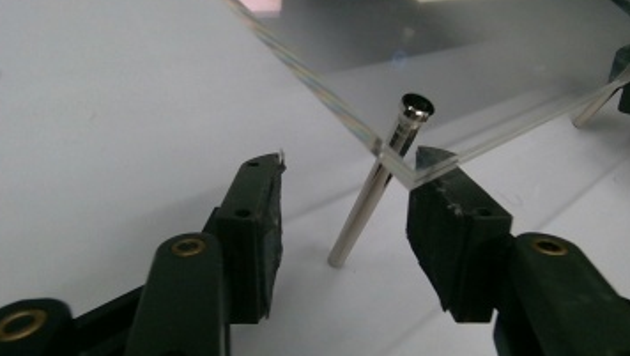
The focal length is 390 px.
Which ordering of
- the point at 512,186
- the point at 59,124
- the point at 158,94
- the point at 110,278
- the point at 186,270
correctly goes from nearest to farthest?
the point at 186,270 → the point at 110,278 → the point at 59,124 → the point at 158,94 → the point at 512,186

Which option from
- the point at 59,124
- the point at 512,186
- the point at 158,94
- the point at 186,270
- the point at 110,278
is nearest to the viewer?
the point at 186,270

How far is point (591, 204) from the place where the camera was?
0.21 meters

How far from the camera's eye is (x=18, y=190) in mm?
115

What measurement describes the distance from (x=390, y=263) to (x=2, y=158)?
13.3 cm

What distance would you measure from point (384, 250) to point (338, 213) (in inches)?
0.89

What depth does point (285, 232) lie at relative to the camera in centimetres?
13.7

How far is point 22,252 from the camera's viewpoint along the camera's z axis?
0.349ft

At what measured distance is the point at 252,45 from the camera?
0.19m

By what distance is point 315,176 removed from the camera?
15.6 centimetres

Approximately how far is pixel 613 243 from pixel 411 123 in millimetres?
191

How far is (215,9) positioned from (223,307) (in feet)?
0.55

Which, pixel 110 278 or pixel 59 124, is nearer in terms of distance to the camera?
pixel 110 278

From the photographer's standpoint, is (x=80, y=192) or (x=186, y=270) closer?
(x=186, y=270)

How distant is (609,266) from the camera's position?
0.614 feet

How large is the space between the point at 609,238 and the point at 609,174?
0.06 m

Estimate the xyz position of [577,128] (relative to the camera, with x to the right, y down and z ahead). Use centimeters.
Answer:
(17.6, -3.3, 25.3)

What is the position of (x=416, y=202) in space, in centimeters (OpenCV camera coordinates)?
(2.5, 0.6, 9.5)

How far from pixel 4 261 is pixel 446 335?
0.14 metres

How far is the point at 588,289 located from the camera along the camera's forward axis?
0.06 m

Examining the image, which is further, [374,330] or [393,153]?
[374,330]

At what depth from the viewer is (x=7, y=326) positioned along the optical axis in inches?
2.19

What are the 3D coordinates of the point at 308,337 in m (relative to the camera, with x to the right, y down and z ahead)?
(-0.002, 0.050, 0.119)
